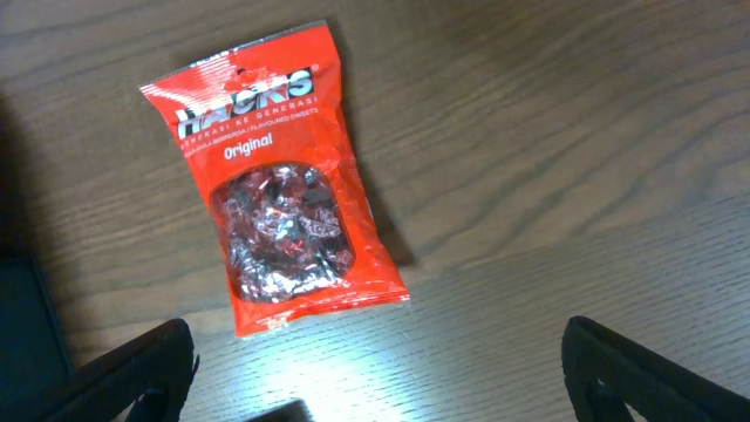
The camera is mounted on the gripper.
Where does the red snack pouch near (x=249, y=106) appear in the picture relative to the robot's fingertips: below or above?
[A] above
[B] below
A
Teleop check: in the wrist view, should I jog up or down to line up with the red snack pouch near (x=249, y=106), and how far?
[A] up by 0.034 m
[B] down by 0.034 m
A
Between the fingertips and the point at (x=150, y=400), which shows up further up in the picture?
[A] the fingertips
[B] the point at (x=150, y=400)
A
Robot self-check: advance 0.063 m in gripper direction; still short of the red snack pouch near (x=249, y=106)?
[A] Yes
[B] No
A
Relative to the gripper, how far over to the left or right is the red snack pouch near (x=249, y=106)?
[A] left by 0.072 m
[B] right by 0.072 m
A
